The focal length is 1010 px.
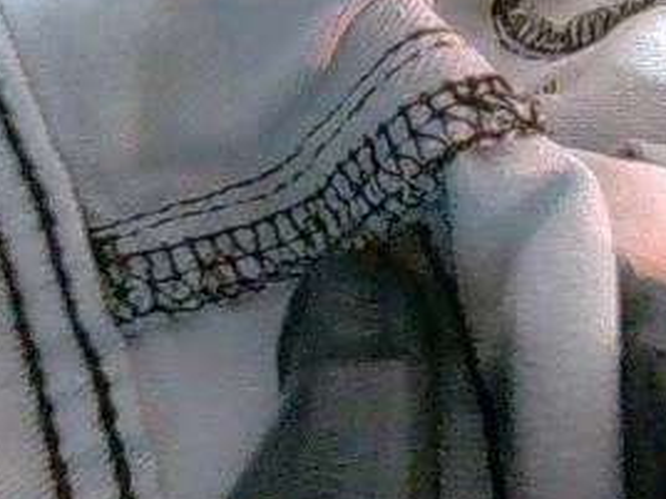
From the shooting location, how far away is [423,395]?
69 mm

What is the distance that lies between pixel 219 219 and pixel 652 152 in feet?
0.157

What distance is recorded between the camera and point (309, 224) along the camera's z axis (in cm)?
9.5

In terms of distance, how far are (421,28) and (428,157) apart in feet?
0.042

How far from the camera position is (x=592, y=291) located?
76mm

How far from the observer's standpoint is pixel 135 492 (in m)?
0.086

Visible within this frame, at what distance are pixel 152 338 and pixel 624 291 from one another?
4.3cm

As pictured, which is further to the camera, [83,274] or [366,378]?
[83,274]

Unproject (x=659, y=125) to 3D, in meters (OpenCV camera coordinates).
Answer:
(0.037, -0.014, 0.110)

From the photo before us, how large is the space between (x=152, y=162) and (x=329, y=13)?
23mm

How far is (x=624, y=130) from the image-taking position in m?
0.110

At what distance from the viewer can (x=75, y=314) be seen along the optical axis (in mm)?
95

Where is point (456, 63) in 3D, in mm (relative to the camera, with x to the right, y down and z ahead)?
(11, -17, 89)

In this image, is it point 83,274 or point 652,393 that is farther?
point 83,274

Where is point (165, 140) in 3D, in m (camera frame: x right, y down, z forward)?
(-0.016, -0.011, 0.101)

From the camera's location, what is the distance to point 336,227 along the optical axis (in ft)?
0.308

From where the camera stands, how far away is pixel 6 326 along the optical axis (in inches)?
3.71

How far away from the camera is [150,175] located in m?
0.100

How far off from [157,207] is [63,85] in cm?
1.5

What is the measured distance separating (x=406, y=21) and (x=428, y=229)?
0.020 metres

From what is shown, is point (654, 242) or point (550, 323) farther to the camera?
point (654, 242)
